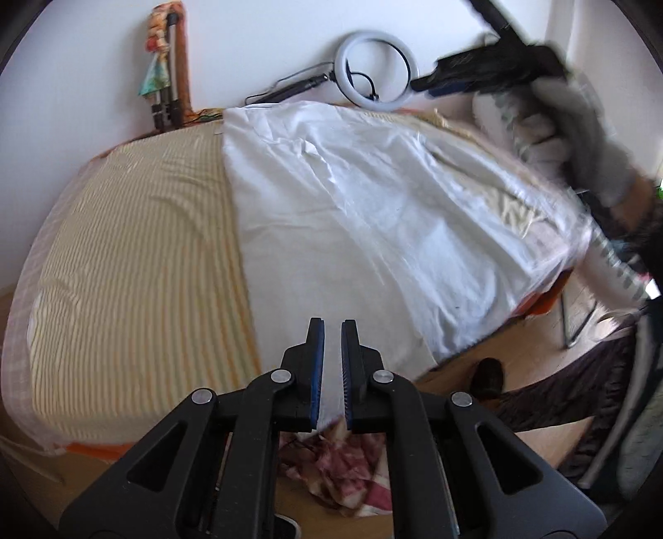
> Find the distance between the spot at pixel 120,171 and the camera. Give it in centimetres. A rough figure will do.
About 32 cm.
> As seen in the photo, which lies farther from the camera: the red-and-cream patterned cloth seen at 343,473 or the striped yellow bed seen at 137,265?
The red-and-cream patterned cloth.
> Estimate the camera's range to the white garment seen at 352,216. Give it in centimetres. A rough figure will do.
About 26 cm.
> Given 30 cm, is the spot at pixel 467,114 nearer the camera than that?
No.
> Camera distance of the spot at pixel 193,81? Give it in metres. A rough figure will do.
About 0.44 m.
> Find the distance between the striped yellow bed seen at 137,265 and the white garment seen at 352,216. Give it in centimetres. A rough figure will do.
About 23 cm.
